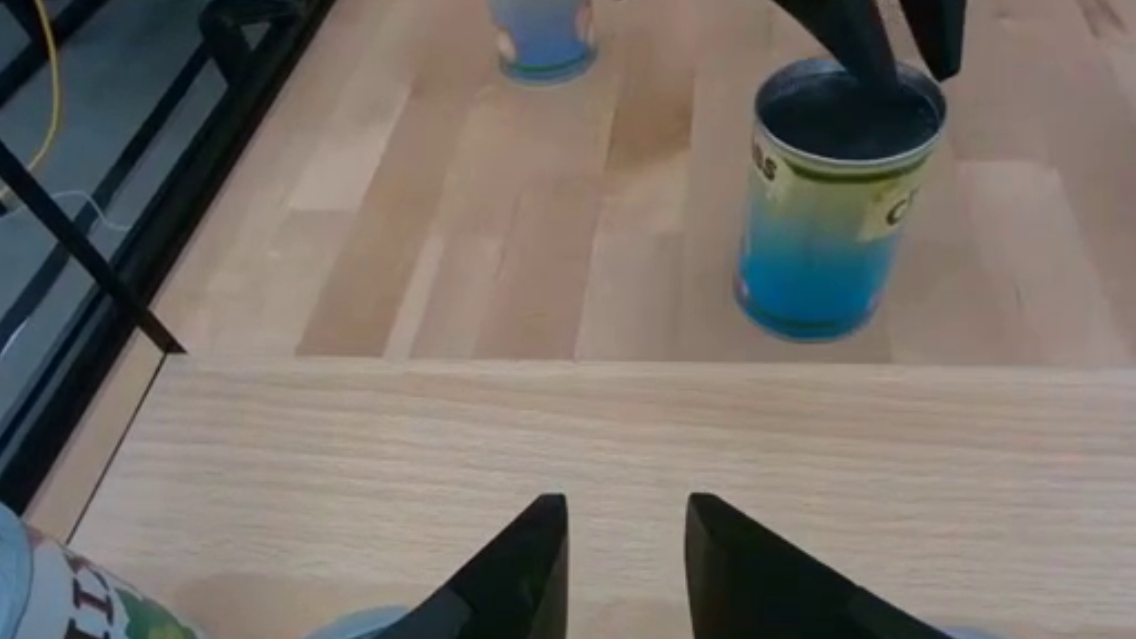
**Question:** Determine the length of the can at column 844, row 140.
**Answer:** roughly 10.7 centimetres

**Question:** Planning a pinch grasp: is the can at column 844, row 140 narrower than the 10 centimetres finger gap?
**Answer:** yes

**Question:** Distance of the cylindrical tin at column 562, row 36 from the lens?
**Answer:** roughly 44.7 centimetres

